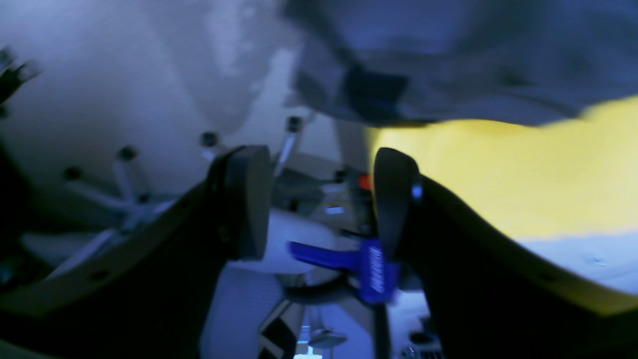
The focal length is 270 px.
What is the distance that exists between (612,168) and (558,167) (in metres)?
0.040

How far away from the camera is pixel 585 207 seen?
0.255m

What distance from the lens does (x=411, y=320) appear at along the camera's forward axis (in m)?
0.680

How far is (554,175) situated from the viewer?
0.222 metres

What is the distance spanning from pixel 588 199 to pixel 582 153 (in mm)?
74

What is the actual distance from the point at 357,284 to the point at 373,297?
18mm

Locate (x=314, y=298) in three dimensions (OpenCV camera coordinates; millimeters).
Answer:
(-5, 120, 275)

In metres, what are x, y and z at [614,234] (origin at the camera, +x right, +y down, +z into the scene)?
(0.326, 0.060, 0.296)

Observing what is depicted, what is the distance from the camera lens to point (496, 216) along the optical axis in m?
0.278

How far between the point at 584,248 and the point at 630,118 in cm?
23.7

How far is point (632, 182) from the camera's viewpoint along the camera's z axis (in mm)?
221

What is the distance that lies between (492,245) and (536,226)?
0.301m

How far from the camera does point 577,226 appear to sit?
0.286 metres

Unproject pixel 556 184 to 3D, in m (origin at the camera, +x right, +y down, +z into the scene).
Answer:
(0.202, 0.004, 0.231)

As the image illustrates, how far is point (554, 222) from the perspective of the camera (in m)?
0.283

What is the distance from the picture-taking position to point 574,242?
31.8 centimetres

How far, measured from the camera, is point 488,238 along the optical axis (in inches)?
2.56

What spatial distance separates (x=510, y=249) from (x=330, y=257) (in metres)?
0.223
